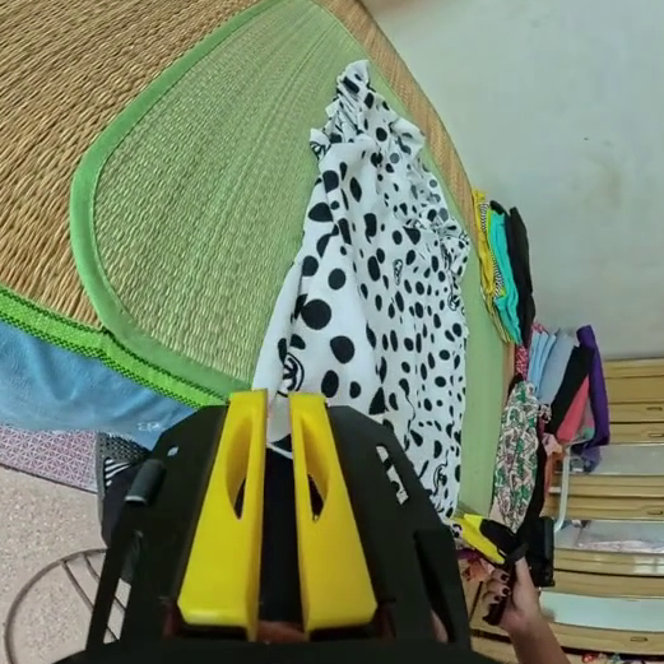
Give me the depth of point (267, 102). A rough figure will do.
about 35 cm
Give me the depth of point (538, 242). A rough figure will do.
about 126 cm
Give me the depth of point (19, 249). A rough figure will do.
about 14 cm
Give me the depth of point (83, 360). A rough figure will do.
about 17 cm
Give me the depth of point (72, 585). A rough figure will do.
about 47 cm
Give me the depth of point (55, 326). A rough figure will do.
about 15 cm
